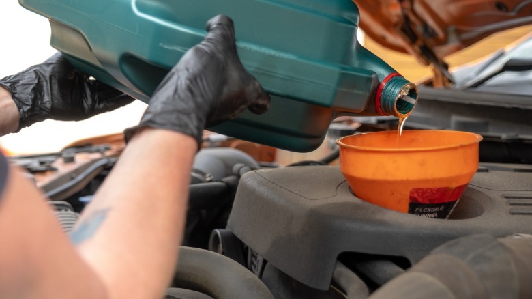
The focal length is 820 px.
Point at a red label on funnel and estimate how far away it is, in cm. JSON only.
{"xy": [434, 201], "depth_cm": 77.9}
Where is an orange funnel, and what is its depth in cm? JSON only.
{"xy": [410, 169], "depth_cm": 75.5}
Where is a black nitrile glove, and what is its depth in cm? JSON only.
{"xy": [204, 87], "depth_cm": 68.0}
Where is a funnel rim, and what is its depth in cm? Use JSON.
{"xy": [410, 149], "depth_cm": 74.8}
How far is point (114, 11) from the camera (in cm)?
78.6
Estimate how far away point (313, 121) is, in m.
0.807
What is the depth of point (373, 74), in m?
0.793
